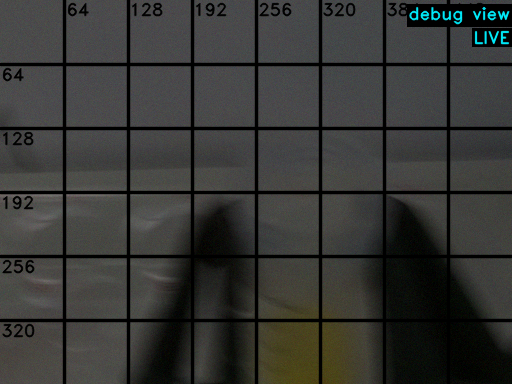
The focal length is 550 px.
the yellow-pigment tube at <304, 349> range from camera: 12 centimeters
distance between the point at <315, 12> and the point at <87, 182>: 14 centimeters
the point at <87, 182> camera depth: 29 centimeters
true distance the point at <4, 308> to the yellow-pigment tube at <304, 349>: 16 centimeters
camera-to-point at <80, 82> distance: 28 centimeters
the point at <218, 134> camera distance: 30 centimeters
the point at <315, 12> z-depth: 25 centimeters
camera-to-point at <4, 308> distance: 22 centimeters
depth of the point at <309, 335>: 11 centimeters
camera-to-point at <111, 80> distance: 28 centimeters
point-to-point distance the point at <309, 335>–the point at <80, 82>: 21 centimeters
